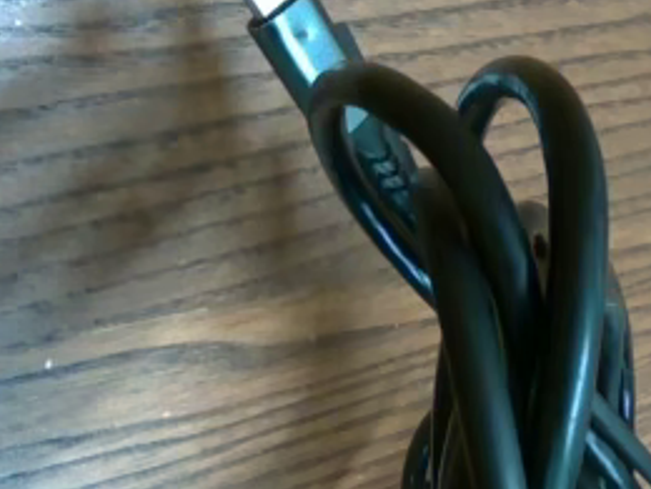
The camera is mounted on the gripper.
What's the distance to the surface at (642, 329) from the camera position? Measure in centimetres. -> The camera is 26.4 cm from the surface at (642, 329).
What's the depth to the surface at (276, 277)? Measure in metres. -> Depth: 0.178 m.
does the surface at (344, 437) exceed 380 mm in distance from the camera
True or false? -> False
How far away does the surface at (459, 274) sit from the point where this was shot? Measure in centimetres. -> It's 8.2 cm away.
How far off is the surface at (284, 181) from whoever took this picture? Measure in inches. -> Somewhere near 6.9 in.
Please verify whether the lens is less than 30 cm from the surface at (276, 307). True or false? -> True
